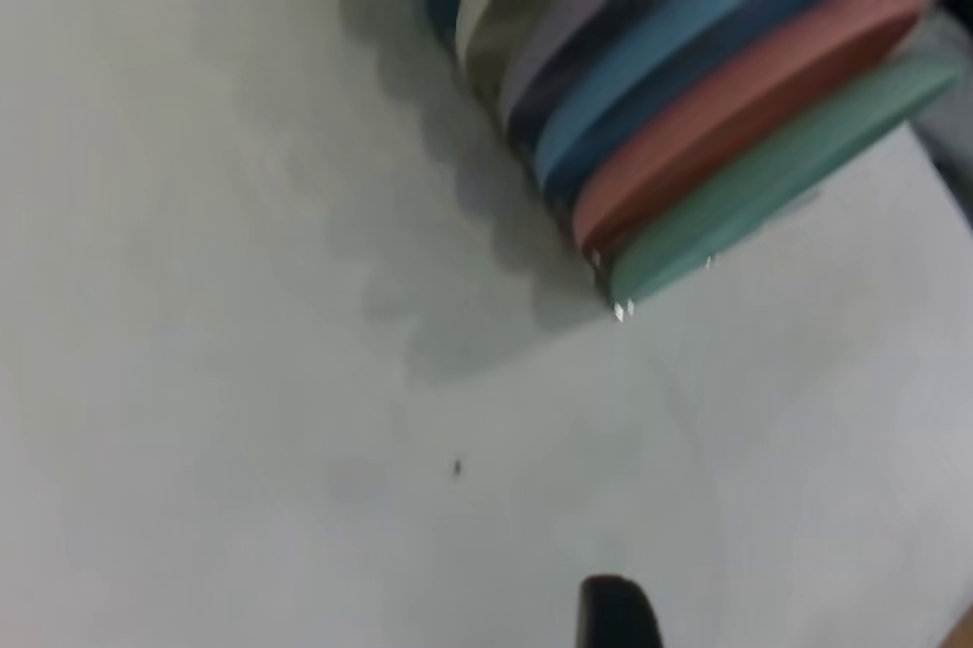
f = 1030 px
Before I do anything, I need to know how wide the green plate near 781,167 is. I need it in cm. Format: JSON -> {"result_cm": 3.2}
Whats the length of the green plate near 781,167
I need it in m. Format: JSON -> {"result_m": 0.190}
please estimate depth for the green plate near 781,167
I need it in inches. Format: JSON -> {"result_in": 18.0}
